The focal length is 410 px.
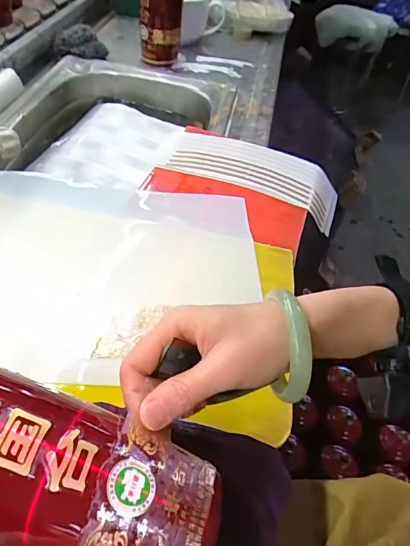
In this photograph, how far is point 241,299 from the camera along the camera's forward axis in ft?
1.827

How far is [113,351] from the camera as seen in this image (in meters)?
0.368

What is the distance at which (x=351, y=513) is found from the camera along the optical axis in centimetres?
41.3

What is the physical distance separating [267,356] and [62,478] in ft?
0.425

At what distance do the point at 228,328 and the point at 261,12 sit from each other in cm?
97.9

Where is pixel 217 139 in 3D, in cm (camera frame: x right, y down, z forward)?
(1.7, -20.1, 63.6)

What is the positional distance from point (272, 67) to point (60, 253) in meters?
0.609

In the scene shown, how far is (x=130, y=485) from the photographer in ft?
0.658

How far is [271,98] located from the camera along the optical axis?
77.2 centimetres

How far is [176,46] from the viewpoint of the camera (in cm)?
80.0

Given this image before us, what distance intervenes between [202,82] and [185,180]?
322 mm

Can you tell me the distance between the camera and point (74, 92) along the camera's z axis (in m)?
0.782

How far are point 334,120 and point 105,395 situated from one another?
7.332ft

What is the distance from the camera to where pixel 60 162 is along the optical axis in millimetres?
639

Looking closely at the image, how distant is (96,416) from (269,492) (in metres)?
0.132

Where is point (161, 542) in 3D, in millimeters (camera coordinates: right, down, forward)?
(-21, 131, 198)

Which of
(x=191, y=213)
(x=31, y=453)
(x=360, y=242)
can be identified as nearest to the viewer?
(x=31, y=453)

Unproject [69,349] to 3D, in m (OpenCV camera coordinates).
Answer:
(-0.207, 0.118, 0.617)

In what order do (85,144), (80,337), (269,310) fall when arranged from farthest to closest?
(85,144)
(80,337)
(269,310)

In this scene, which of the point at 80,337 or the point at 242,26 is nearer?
the point at 80,337

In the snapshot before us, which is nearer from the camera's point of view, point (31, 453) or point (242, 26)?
point (31, 453)

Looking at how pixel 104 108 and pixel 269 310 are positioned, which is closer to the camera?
pixel 269 310

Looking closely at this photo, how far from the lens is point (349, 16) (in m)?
2.439
